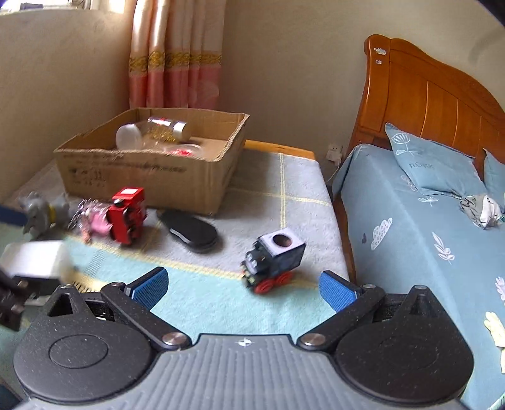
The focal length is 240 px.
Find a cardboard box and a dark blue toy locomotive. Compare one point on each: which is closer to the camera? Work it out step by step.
Cardboard box: pixel (93, 170), depth ≈ 25.6 cm
Dark blue toy locomotive: pixel (277, 252), depth ≈ 18.6 cm
Depths: 18.6 < 25.6
Answer: dark blue toy locomotive
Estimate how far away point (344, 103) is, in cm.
109.4
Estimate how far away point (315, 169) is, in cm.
43.1
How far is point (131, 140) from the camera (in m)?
0.334
